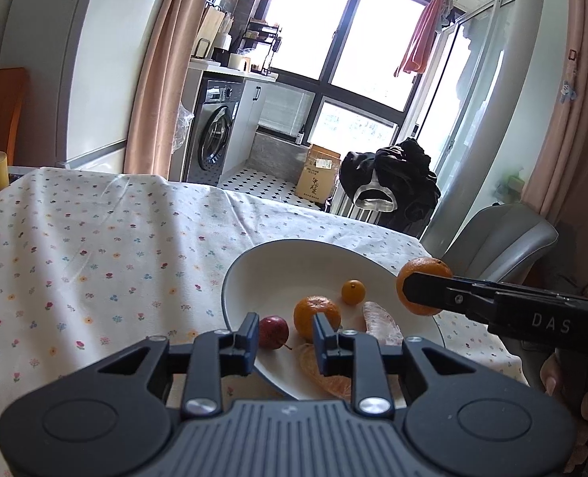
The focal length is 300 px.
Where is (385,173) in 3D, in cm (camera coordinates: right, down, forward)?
(37.1, -26.8, 114.9)

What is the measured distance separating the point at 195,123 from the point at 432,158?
54.28 inches

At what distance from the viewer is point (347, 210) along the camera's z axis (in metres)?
1.283

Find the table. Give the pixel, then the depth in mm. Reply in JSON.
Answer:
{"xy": [92, 243], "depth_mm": 253}

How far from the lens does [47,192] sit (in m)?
0.292

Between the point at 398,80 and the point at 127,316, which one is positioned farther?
the point at 398,80

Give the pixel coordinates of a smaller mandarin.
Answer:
(316, 308)

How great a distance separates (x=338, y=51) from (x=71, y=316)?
2.789 m

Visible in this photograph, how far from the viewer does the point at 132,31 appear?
692 millimetres

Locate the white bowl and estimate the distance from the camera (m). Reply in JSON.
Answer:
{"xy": [251, 262], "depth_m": 0.261}

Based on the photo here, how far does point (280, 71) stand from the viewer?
245.4 cm

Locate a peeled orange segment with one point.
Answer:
[327,376]

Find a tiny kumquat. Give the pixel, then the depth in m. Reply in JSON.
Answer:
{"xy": [354, 291], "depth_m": 0.290}

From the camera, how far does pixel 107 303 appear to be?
20.3 cm

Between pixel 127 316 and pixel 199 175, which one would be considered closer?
pixel 127 316

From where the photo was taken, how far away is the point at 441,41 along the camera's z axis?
1.620m

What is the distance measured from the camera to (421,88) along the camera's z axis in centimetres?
210.7

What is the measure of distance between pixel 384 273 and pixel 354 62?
260.4 centimetres

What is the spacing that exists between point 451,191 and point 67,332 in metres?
1.368

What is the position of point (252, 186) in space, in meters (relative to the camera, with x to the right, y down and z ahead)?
(-0.341, -0.438, 2.433)

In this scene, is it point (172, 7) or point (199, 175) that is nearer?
point (172, 7)

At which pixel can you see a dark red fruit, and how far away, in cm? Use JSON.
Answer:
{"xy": [274, 332], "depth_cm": 20.9}

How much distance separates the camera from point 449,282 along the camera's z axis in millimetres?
153
